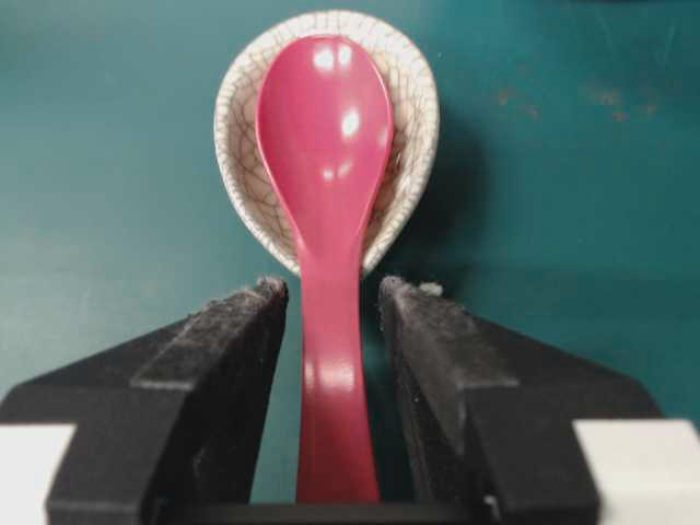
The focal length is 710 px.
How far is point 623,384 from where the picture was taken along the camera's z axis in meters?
0.091

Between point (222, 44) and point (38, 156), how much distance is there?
0.073 m

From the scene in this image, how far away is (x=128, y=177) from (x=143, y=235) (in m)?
0.023

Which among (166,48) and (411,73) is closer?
(411,73)

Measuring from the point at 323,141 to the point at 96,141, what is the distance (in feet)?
0.279

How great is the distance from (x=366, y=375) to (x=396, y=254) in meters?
0.037

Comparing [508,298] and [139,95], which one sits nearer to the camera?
[508,298]

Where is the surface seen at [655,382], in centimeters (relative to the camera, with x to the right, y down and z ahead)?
(7.9, 2.8, 18.0)

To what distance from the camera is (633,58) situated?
0.754ft

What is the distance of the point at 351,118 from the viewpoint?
0.651 feet

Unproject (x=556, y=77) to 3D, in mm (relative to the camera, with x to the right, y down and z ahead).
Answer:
(68, -63, 229)

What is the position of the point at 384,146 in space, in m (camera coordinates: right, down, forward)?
(0.011, -0.034, 0.193)

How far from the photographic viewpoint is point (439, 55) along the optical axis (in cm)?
23.9

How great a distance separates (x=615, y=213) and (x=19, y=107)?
0.652ft

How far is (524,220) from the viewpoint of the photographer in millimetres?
206

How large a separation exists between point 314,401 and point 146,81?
0.140 m

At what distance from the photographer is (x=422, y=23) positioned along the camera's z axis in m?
0.246

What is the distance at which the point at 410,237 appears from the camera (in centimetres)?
20.6

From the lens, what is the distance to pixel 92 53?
0.254m

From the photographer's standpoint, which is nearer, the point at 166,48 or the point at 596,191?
the point at 596,191

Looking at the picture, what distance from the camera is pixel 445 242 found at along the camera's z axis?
0.672 feet
